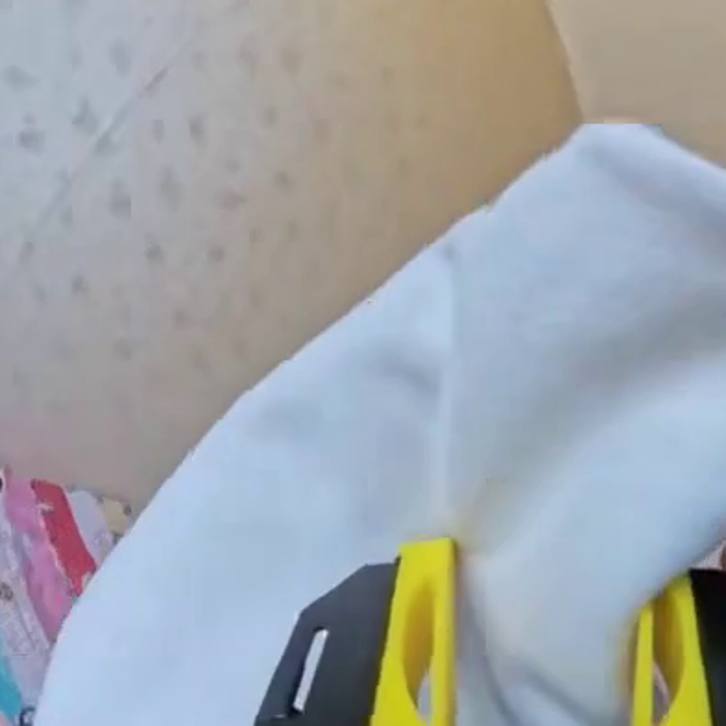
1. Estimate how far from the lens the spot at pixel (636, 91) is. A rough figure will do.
Seen from the camera, the spot at pixel (636, 91) lies at a depth of 1.9 m.
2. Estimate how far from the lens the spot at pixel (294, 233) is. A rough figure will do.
Seen from the camera, the spot at pixel (294, 233) lies at a depth of 1.7 m.
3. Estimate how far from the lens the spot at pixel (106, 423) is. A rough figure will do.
Seen from the camera, the spot at pixel (106, 423) lies at a depth of 1.5 m.
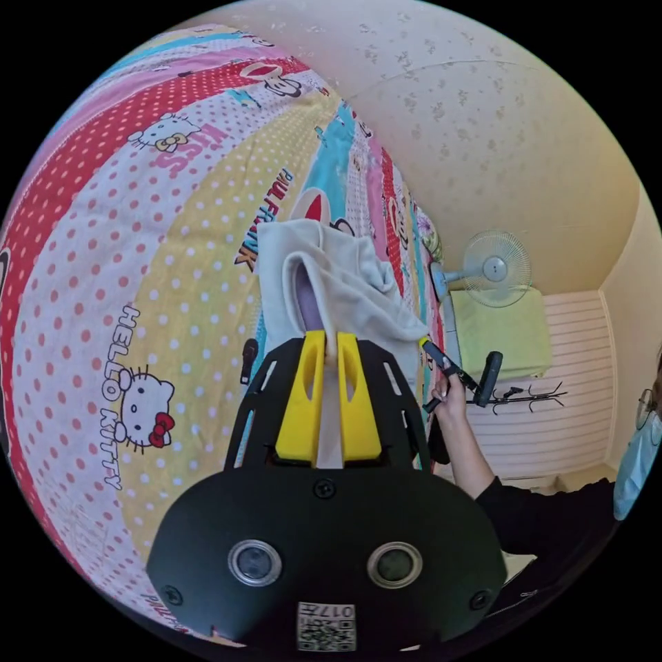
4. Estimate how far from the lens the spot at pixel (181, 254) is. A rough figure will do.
Seen from the camera, the spot at pixel (181, 254) lies at a depth of 0.1 m.
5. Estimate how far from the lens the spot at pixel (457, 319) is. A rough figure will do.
Seen from the camera, the spot at pixel (457, 319) lies at a depth of 1.7 m.
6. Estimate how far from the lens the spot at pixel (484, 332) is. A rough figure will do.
Seen from the camera, the spot at pixel (484, 332) lies at a depth of 1.6 m.
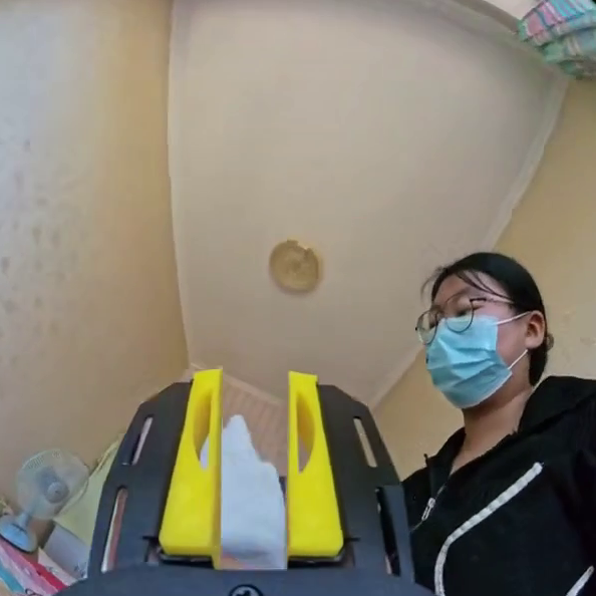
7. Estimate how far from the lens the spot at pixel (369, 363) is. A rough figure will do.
Seen from the camera, the spot at pixel (369, 363) lies at a depth of 2.5 m.
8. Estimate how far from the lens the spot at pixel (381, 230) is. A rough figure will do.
Seen from the camera, the spot at pixel (381, 230) lies at a depth of 1.9 m.
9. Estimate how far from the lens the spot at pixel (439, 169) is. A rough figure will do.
Seen from the camera, the spot at pixel (439, 169) lies at a depth of 1.6 m.
